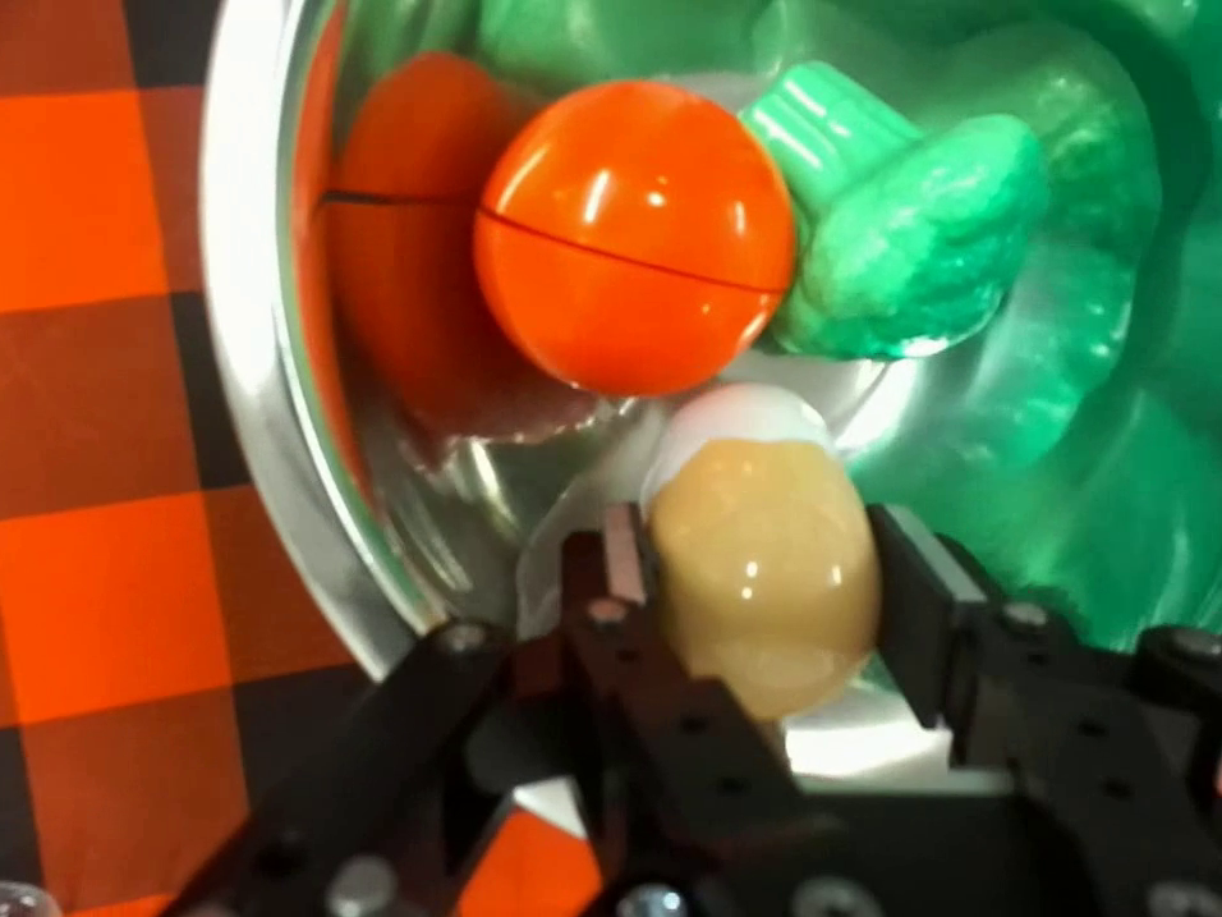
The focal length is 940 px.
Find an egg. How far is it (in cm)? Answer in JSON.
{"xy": [757, 516], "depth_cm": 14.7}
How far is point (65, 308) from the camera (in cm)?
18.2
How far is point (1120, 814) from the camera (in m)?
0.085
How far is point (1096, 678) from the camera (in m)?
0.115
